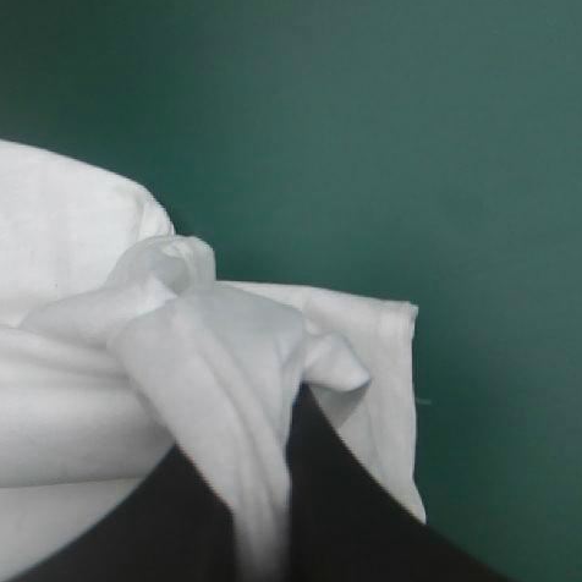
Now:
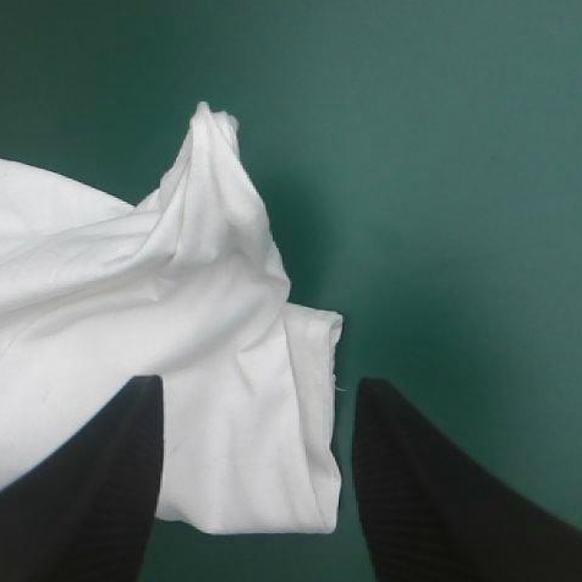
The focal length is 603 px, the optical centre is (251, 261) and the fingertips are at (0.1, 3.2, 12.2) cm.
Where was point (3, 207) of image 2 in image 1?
out of view
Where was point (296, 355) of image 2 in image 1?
[366, 356]
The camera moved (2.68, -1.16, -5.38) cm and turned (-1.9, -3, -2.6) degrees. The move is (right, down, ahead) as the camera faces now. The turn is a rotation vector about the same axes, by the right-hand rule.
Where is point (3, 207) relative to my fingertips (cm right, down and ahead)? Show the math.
Match in image 1: out of view, so can't triangulate
Estimated depth ≈ 28.5 cm
Right of the camera = (x - centre x) * depth / focal length = (3 - 251) * 28.5 / 603 = -11.7 cm
Down from the camera = (y - centre y) * depth / focal length = (207 - 261) * 28.5 / 603 = -2.6 cm
From the fingertips = (right, down, depth) - fingertips = (-11.7, -2.6, 28.5) - (0.1, 3.2, 12.2) = (-11.8, -5.8, 16.3) cm
Between the fingers? no
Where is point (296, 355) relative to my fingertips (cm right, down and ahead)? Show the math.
Match in image 1: (366, 356)
Lens distortion: small
Without the rotation = (366, 356) rotated by (1.9, 3, 2.6) degrees = (394, 342)
Disparity in x = 394 - 296 = 98 px
Pixels from centre = 394 - 251 = 143 px
Depth = (focal length * move right - pixels from centre * move ahead) / disparity = (603 * 2.68 - 143 * (-5.38)) / 98 = (1616.04 - (-769.34)) / 98 = 2385.38 / 98 = 24.3 cm
Right of the camera = (x - centre x) * depth / focal length = (296 - 251) * 24.3 / 603 = 1.8 cm
Down from the camera = (y - centre y) * depth / focal length = (355 - 261) * 24.3 / 603 = 3.8 cm
From the fingertips = (right, down, depth) - fingertips = (1.8, 3.8, 24.3) - (0.1, 3.2, 12.2) = (1.7, 0.6, 12.1) cm
Between the fingers? no
